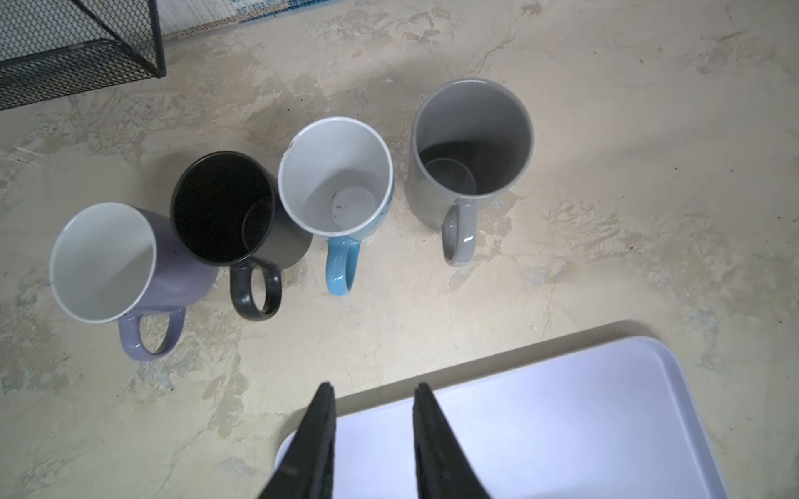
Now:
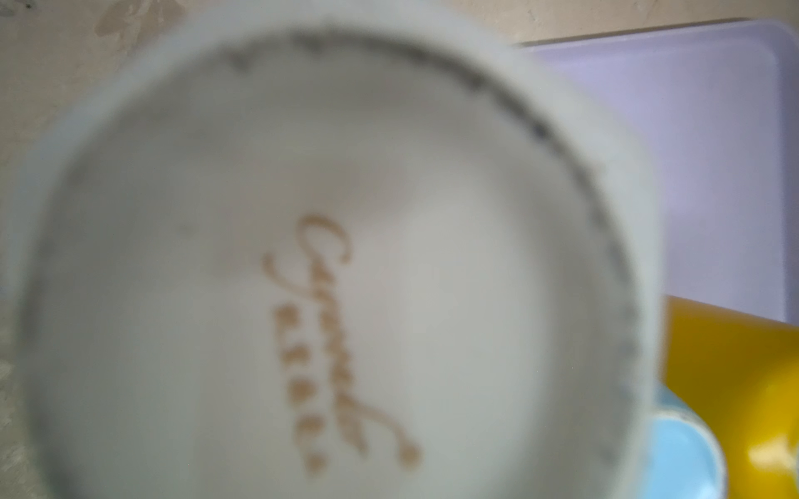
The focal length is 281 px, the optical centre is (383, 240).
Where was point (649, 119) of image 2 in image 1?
[558, 409]
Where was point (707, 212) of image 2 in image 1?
[629, 482]
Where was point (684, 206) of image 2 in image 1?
[606, 478]
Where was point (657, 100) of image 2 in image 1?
[561, 394]
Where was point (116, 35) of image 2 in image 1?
[210, 397]
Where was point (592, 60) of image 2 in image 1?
[503, 374]
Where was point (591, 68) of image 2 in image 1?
[504, 378]
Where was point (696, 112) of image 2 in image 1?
[598, 400]
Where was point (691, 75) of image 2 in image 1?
[585, 372]
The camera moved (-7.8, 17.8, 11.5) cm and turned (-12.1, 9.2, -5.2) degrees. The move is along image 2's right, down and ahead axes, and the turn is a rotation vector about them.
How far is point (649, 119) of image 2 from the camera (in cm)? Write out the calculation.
Same point in image 1: (558, 409)
Lens distortion: small, but non-square pixels can throw off triangulation
Depth by eye ≈ 19.4 cm
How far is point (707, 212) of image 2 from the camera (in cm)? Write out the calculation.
Same point in image 1: (629, 482)
Lens distortion: small, but non-square pixels can throw off triangulation
Depth by eye ≈ 20.4 cm
